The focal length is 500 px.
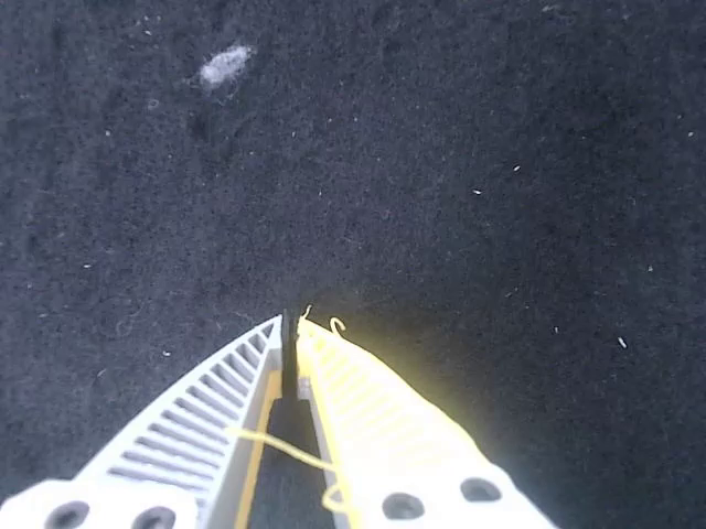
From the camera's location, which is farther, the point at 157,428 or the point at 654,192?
the point at 654,192

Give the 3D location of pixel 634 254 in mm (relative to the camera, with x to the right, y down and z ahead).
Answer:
(80, -1, 137)

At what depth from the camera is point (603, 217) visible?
13.7 centimetres

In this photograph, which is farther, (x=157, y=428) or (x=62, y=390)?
(x=62, y=390)

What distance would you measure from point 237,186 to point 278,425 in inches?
2.53

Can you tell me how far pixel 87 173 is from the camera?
0.13 meters

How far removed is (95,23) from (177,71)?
2.5 centimetres

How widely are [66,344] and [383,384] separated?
0.283 ft

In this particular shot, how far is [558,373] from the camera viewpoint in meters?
0.14

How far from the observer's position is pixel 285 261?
0.441ft

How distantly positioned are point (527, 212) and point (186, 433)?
101 mm

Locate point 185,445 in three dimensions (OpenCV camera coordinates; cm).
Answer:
(-2.6, 3.2, 8.7)

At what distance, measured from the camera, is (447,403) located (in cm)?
13.4

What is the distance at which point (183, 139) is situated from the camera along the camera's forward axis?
0.14m

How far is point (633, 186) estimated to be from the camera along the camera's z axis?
13.8cm

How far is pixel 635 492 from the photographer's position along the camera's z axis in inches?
5.26

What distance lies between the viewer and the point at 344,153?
13.6 centimetres

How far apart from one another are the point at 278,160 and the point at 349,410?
71 mm

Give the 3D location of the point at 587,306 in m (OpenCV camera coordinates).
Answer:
(0.067, 0.013, 0.136)

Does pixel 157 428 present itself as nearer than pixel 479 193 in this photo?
Yes

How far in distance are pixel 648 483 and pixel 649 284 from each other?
0.174 ft
